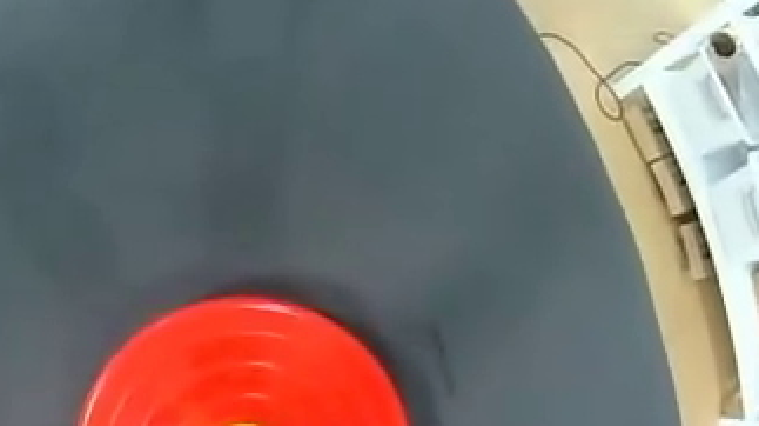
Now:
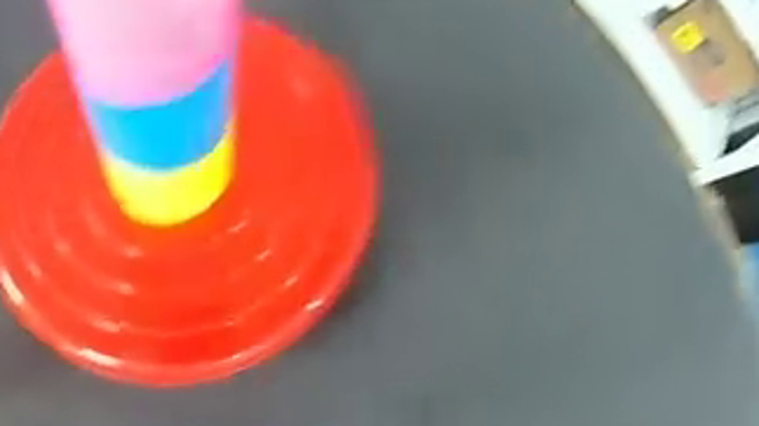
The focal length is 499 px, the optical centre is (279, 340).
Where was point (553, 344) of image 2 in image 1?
out of view
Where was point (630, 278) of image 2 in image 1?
out of view
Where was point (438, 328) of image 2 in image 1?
out of view
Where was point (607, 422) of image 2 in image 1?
out of view
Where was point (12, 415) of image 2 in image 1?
out of view
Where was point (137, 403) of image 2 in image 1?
out of view
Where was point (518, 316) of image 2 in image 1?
out of view
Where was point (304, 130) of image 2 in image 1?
out of view
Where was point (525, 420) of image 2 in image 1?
out of view
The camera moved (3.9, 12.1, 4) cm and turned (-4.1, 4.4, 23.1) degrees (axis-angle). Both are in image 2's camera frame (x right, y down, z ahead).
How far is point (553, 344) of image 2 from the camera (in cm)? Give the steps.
Same point in image 1: out of view, so can't triangulate
Estimated depth ≈ 23.5 cm
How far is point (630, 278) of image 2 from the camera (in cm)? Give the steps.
Same point in image 1: out of view, so can't triangulate
Estimated depth ≈ 24.4 cm
